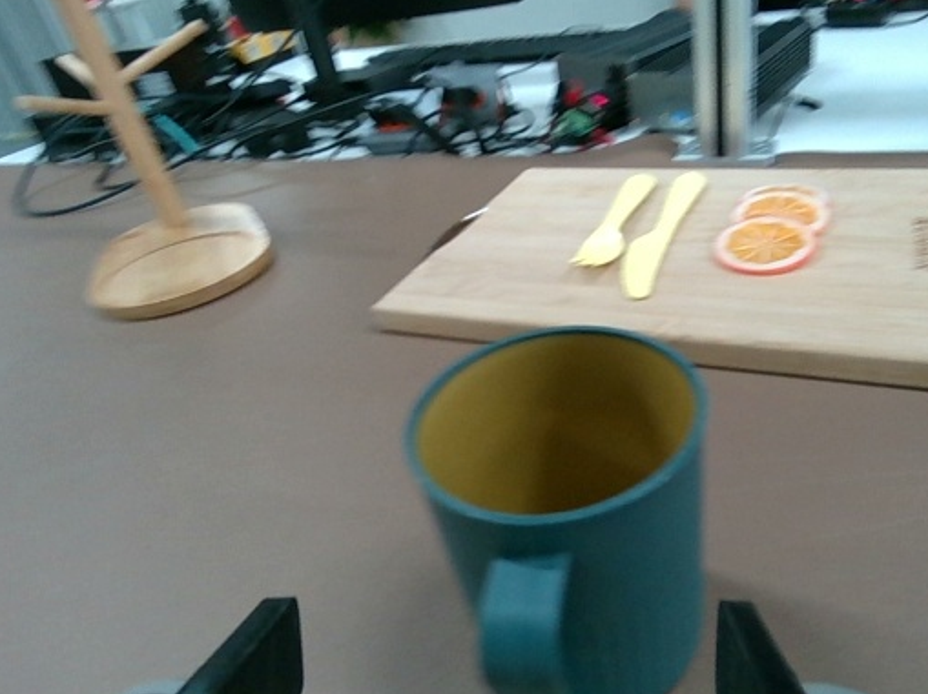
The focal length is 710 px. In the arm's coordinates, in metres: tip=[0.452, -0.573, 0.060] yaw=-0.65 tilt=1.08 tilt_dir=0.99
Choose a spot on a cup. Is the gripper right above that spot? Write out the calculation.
Cup: pixel (564, 532)
Spot straight below the gripper: (508, 641)
Error right in the picture: about 0.017 m
Error up in the picture: about 0.011 m
Picture right, in the arm's axes = (cos(yaw), sin(yaw)) = (cos(-0.65), sin(-0.65)) = (0.796, -0.605)
Picture up, in the arm's axes = (-sin(yaw), cos(yaw)) = (0.605, 0.796)
Move = error right * picture right + error up * picture up = 0.017 * (0.796, -0.605) + 0.011 * (0.605, 0.796) = (0.020, -0.002) m
Target = tip + move = (0.452, -0.573) + (0.020, -0.002) = (0.472, -0.575) m
Distance to move = sqrt(0.020^2 + (-0.002)^2) = 0.02010 m
Lined up (within 0.02 m)? 0.02010 >= 0.02, so no
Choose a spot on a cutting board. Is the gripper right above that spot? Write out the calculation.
Cutting board: pixel (728, 277)
Spot straight below the gripper: (508, 641)
Error right in the picture: about 0.107 m
Error up in the picture: about 0.259 m
Picture right, in the arm's axes = (cos(yaw), sin(yaw)) = (cos(-0.65), sin(-0.65)) = (0.796, -0.605)
Picture up, in the arm's axes = (-sin(yaw), cos(yaw)) = (0.605, 0.796)
Move = error right * picture right + error up * picture up = 0.107 * (0.796, -0.605) + 0.259 * (0.605, 0.796) = (0.242, 0.141) m
Target = tip + move = (0.452, -0.573) + (0.242, 0.141) = (0.694, -0.432) m
Distance to move = sqrt(0.242^2 + 0.141^2) = 0.280 m
Lined up (within 0.02 m)? 0.280 >= 0.02, so no
